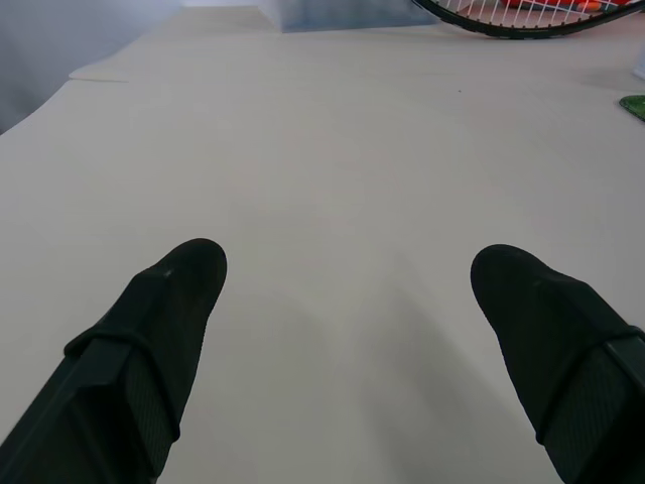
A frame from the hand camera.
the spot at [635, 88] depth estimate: 33.7 centimetres.
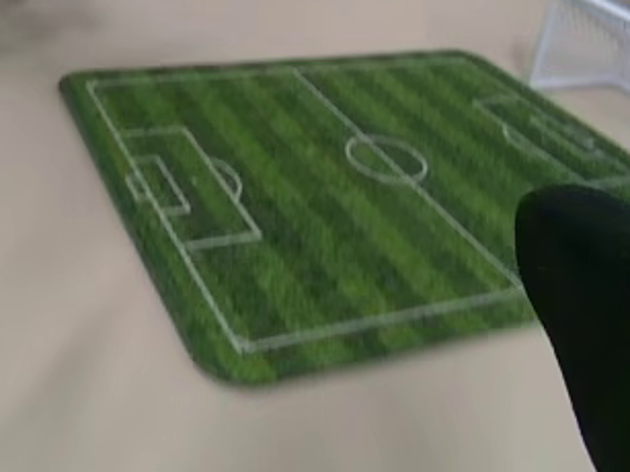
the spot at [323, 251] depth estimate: 27.9 centimetres.
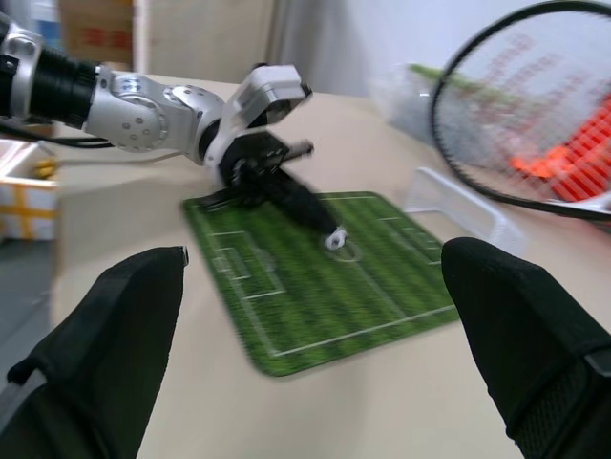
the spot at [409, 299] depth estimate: 28.7 centimetres.
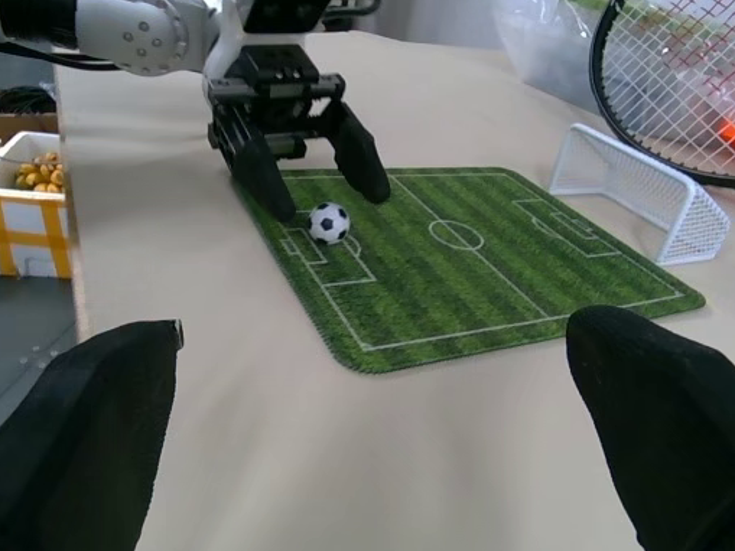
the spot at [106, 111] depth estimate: 43.1 centimetres.
